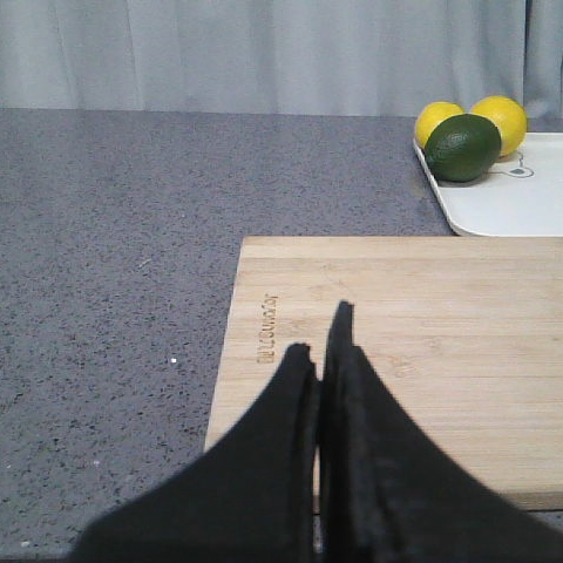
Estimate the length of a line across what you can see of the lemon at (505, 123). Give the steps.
True size: about 6.3 cm
Endpoints: (488, 97), (519, 143)
Apparent size = sqrt((519 - 488)^2 + (143 - 97)^2) = 55 px
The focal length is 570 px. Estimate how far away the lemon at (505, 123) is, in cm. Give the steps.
Distance from the camera = focal length * true size / apparent size = 570 * 6.3 / 55 = 65.3 cm
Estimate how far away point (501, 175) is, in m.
0.63
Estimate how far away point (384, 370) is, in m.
0.33
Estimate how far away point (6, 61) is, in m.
0.75
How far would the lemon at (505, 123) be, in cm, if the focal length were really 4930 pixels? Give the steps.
Distance from the camera = focal length * true size / apparent size = 4930 * 6.3 / 55 = 564.7 cm
